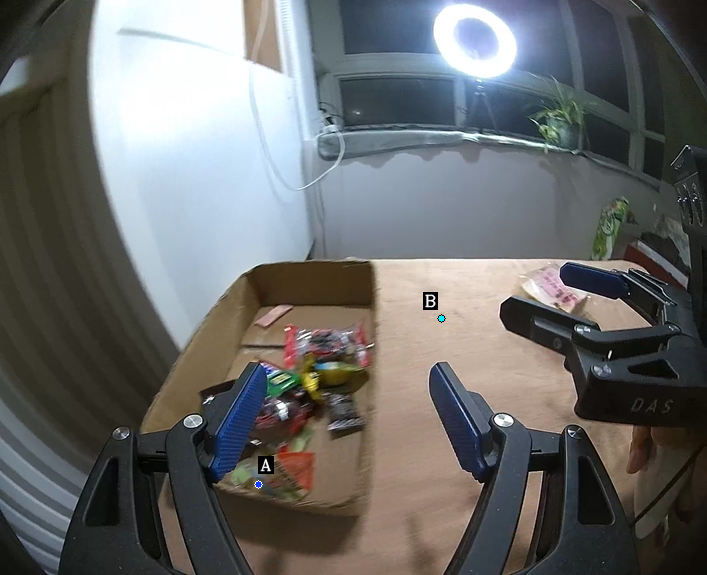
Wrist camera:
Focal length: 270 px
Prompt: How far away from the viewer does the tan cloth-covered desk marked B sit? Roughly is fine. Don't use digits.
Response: thirty-one centimetres

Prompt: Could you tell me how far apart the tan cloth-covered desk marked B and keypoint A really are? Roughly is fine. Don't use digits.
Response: twenty-six centimetres

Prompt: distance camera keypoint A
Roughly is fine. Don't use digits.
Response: fifteen centimetres

